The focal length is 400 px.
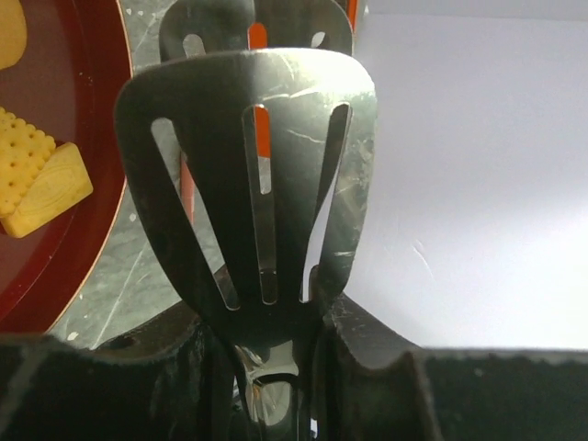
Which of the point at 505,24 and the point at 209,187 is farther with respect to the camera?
the point at 505,24

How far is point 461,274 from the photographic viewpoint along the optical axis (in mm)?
721

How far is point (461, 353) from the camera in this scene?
34 mm

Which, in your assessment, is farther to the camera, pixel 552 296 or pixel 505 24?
pixel 505 24

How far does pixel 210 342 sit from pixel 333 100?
0.059 metres

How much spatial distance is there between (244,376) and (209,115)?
0.068m

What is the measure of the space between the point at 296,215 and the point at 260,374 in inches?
1.88

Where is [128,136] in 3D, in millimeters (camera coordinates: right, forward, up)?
(-29, 70, 15)

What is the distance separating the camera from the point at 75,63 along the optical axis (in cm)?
23.3

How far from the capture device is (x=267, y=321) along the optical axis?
9.3 cm

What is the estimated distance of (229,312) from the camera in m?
0.092

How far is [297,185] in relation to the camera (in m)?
0.078

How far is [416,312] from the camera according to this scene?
2.436 feet

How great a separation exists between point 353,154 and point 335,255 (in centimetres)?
2.3

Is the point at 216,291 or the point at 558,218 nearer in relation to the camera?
the point at 216,291

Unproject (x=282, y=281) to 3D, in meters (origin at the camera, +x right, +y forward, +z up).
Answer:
(-0.003, 0.088, -0.014)

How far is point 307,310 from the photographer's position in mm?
94

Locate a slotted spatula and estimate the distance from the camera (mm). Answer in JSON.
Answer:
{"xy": [254, 175], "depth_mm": 75}
